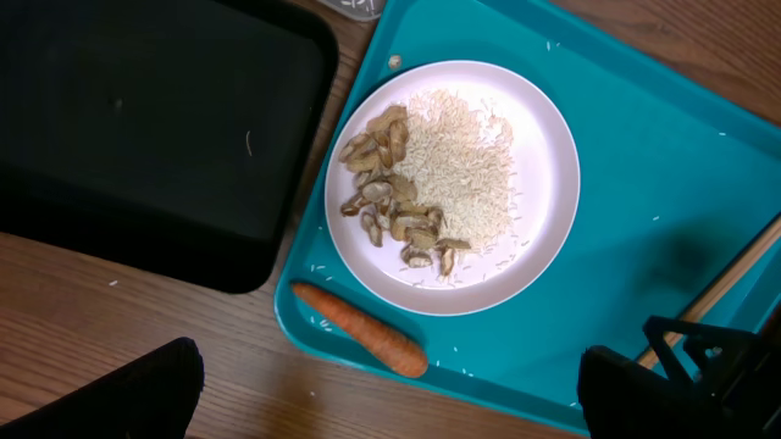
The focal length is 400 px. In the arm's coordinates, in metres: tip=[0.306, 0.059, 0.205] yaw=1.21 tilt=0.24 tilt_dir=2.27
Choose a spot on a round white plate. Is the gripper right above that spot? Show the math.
Round white plate: pixel (492, 276)
Spot straight below the gripper: (357, 199)
Error right in the picture ≈ 0.108 m
Error up in the picture ≈ -0.066 m
Picture right, in the arm's axes = (cos(yaw), sin(yaw)) = (cos(1.21), sin(1.21)) = (0.353, 0.936)
Picture up, in the arm's axes = (-sin(yaw), cos(yaw)) = (-0.936, 0.353)
Move = error right · picture right + error up · picture up = 0.108 · (0.353, 0.936) + (-0.066) · (-0.936, 0.353) = (0.100, 0.078) m
New position = tip + move = (0.306, 0.059) + (0.100, 0.078) = (0.406, 0.137) m
Distance to move = √(0.100² + 0.078²) = 0.127 m
Lined up (within 0.02 m)? 0.127 ≥ 0.02, so no
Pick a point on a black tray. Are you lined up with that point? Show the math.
Black tray: pixel (142, 79)
Spot straight below the gripper: (357, 199)
Error right in the picture ≈ -0.142 m
Error up in the picture ≈ 0.081 m
Picture right, in the arm's axes = (cos(yaw), sin(yaw)) = (cos(1.21), sin(1.21)) = (0.353, 0.936)
Picture up, in the arm's axes = (-sin(yaw), cos(yaw)) = (-0.936, 0.353)
Move = error right · picture right + error up · picture up = -0.142 · (0.353, 0.936) + 0.081 · (-0.936, 0.353) = (-0.126, -0.104) m
New position = tip + move = (0.306, 0.059) + (-0.126, -0.104) = (0.180, -0.045) m
Distance to move = √((-0.126)² + (-0.104)²) = 0.163 m
Lined up (within 0.02 m)? 0.163 ≥ 0.02, so no
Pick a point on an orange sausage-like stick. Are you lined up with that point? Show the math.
Orange sausage-like stick: pixel (397, 351)
Spot straight below the gripper: (357, 199)
Error right in the picture ≈ 0.029 m
Error up in the picture ≈ -0.119 m
Picture right, in the arm's axes = (cos(yaw), sin(yaw)) = (cos(1.21), sin(1.21)) = (0.353, 0.936)
Picture up, in the arm's axes = (-sin(yaw), cos(yaw)) = (-0.936, 0.353)
Move = error right · picture right + error up · picture up = 0.029 · (0.353, 0.936) + (-0.119) · (-0.936, 0.353) = (0.122, -0.015) m
New position = tip + move = (0.306, 0.059) + (0.122, -0.015) = (0.428, 0.044) m
Distance to move = √(0.122² + (-0.015)²) = 0.123 m
Lined up (within 0.02 m)? 0.123 ≥ 0.02, so no
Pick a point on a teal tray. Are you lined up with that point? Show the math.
Teal tray: pixel (679, 154)
Spot straight below the gripper: (357, 199)
Error right in the picture ≈ 0.258 m
Error up in the picture ≈ 0.032 m
Picture right, in the arm's axes = (cos(yaw), sin(yaw)) = (cos(1.21), sin(1.21)) = (0.353, 0.936)
Picture up, in the arm's axes = (-sin(yaw), cos(yaw)) = (-0.936, 0.353)
Move = error right · picture right + error up · picture up = 0.258 · (0.353, 0.936) + 0.032 · (-0.936, 0.353) = (0.061, 0.253) m
New position = tip + move = (0.306, 0.059) + (0.061, 0.253) = (0.367, 0.312) m
Distance to move = √(0.061² + 0.253²) = 0.260 m
Lined up (within 0.02 m)? 0.260 ≥ 0.02, so no
